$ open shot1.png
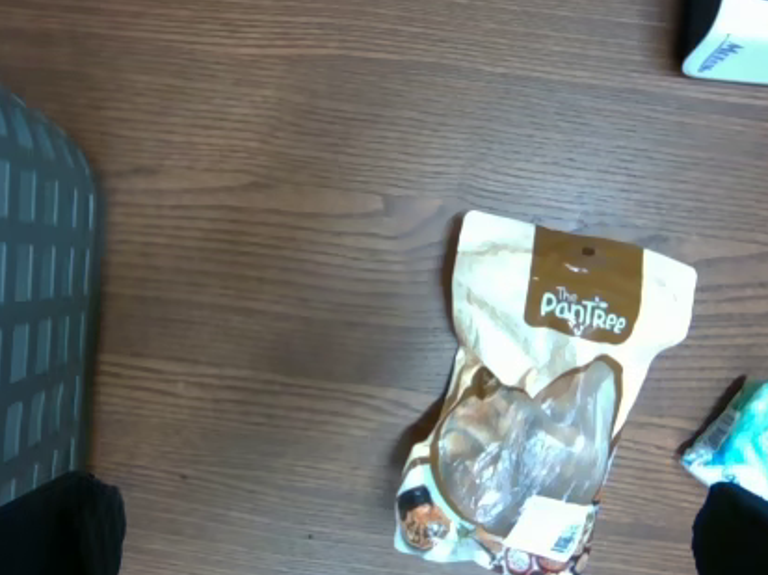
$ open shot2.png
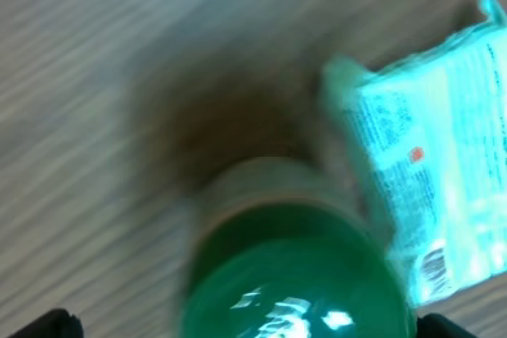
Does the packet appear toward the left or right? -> right
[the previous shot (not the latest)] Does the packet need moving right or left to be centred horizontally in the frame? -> left
